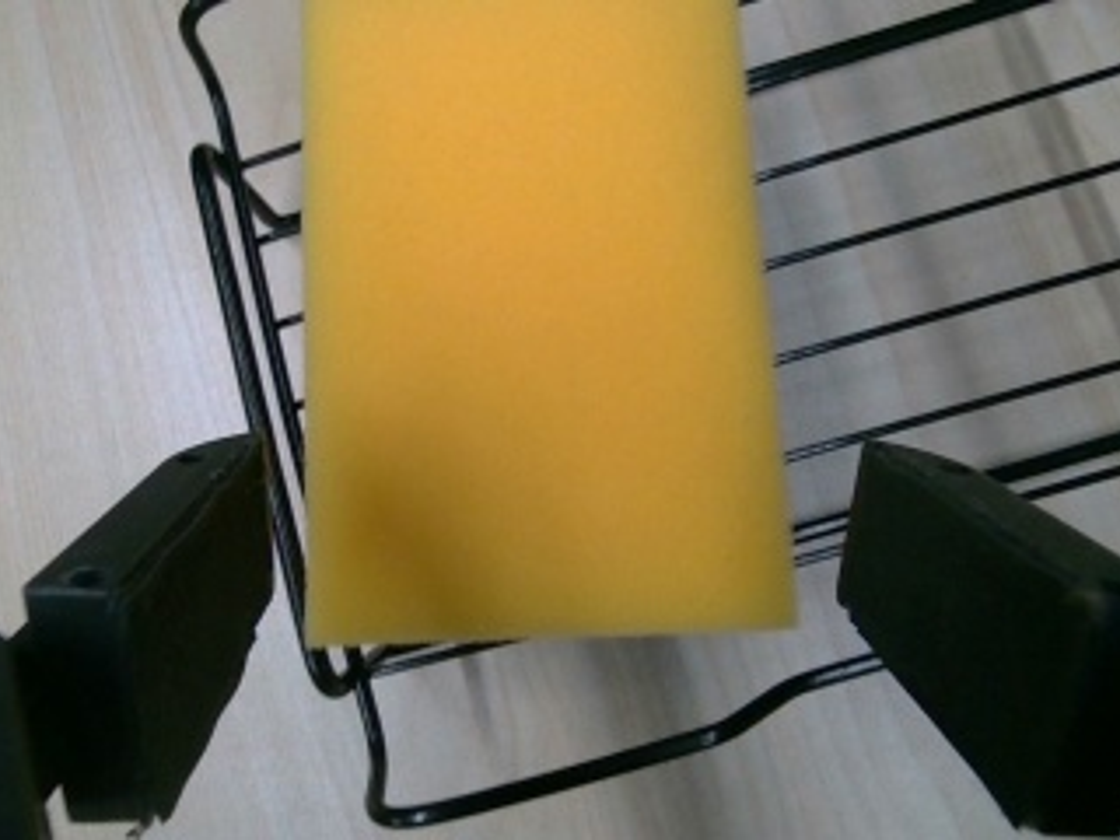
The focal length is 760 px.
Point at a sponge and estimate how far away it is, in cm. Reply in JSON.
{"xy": [537, 299], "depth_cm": 11.0}
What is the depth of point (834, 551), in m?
0.17
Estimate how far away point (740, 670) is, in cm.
16.4
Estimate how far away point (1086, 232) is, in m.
0.17
